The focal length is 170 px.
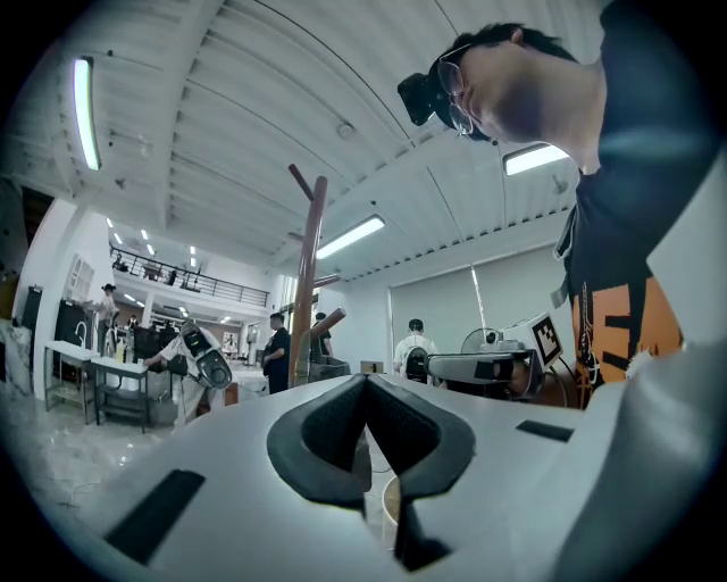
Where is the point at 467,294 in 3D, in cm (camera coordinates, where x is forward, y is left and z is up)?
(285.0, -186.1, -10.3)

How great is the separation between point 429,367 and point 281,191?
225.6 centimetres

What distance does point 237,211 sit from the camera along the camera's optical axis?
193.9 cm

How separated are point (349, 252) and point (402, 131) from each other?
7.472ft

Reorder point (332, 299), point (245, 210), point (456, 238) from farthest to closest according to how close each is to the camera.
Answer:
1. point (332, 299)
2. point (456, 238)
3. point (245, 210)

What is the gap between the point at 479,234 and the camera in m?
2.55

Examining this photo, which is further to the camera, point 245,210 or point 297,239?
point 245,210

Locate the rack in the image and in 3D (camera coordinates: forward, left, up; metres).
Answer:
(307,284), at (0.327, 0.114, 0.009)

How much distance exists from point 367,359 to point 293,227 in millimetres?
3149

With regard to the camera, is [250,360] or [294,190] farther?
[250,360]

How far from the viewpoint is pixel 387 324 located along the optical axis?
12.134 ft

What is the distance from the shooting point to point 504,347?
18.7cm

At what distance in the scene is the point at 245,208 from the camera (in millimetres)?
1914

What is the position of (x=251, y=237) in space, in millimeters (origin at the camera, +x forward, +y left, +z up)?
(2505, 1900, 879)

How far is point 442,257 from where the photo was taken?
10.067 ft

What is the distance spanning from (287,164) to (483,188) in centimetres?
221.6

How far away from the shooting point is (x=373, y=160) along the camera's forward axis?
1451 mm

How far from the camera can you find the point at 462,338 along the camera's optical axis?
2.78m
